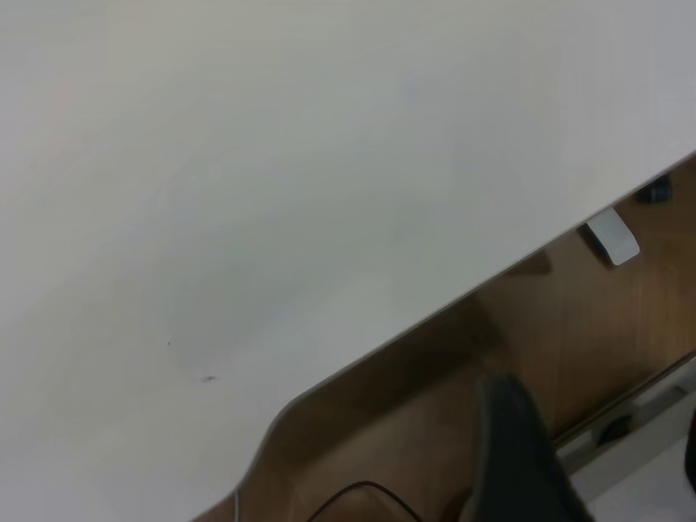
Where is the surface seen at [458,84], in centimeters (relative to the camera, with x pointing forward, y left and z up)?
(43.1, -6.7, 11.9)

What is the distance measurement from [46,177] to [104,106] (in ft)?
0.186

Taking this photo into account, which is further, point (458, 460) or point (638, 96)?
point (458, 460)

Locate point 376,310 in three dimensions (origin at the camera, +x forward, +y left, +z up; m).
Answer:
(0.375, -0.012, -0.024)

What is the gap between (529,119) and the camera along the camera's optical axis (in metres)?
0.425

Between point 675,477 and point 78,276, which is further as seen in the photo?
point 675,477

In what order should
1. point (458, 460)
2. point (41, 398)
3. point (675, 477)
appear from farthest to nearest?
point (458, 460) → point (675, 477) → point (41, 398)

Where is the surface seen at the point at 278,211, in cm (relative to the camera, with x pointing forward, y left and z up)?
(39.3, 4.5, 3.3)

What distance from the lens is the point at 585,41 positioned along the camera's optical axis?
1.473 feet

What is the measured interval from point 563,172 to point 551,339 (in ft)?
2.340

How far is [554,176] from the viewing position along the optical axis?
412 millimetres

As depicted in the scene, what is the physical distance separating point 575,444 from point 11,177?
29.93 inches

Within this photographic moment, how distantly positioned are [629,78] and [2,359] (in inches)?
16.28

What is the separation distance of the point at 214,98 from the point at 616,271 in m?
0.888

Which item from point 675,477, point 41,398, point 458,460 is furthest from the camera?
point 458,460

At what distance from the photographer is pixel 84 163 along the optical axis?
0.396m

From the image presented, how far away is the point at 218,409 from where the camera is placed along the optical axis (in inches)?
13.85

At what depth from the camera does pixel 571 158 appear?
0.418 meters

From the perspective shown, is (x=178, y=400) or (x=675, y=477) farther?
(x=675, y=477)

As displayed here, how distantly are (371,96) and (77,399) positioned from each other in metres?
0.247

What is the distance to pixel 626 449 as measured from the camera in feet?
2.426

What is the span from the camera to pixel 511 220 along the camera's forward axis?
400mm

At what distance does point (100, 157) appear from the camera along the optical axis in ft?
1.305
